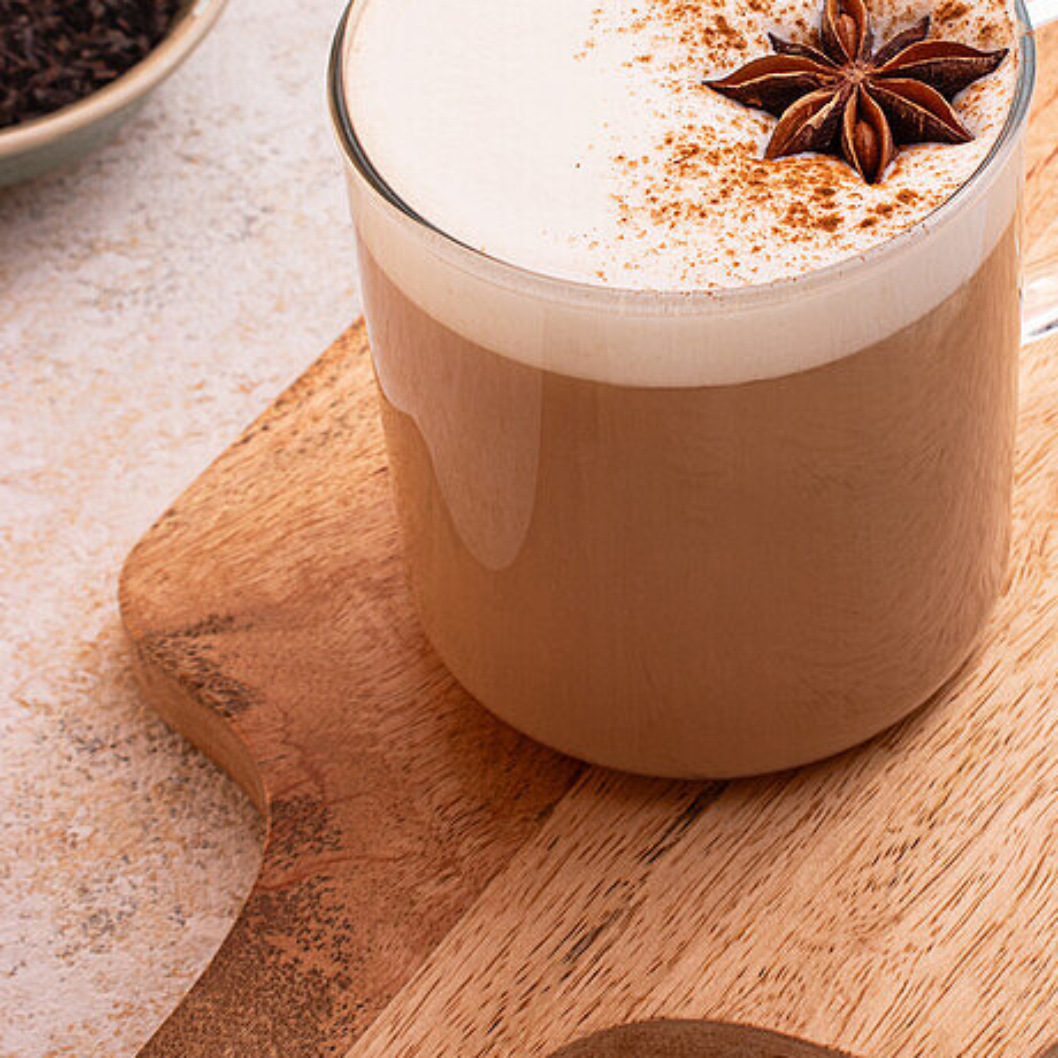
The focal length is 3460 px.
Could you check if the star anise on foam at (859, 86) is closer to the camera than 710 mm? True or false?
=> True.
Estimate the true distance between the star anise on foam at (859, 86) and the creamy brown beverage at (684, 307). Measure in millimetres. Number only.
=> 36
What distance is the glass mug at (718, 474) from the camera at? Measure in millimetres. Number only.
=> 377
